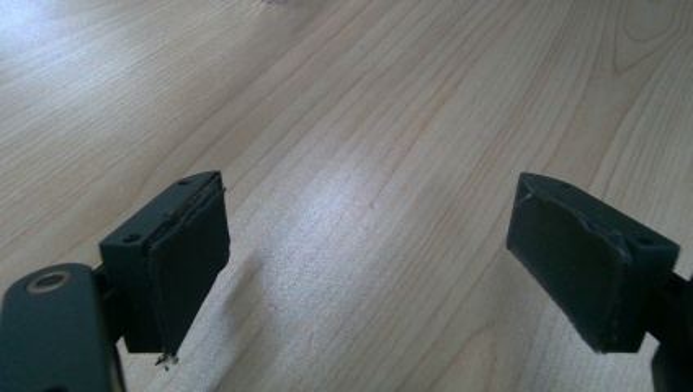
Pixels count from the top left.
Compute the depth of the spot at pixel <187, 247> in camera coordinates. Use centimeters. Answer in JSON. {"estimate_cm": 7.6}
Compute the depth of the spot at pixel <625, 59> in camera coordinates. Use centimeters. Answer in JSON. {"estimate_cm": 17.2}
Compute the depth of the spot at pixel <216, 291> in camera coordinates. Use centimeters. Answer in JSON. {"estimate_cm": 11.4}
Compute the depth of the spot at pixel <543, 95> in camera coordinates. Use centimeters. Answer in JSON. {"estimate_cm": 15.9}
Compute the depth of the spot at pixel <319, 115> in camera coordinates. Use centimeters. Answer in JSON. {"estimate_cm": 14.9}
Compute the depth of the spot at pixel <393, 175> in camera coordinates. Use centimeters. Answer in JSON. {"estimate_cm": 13.7}
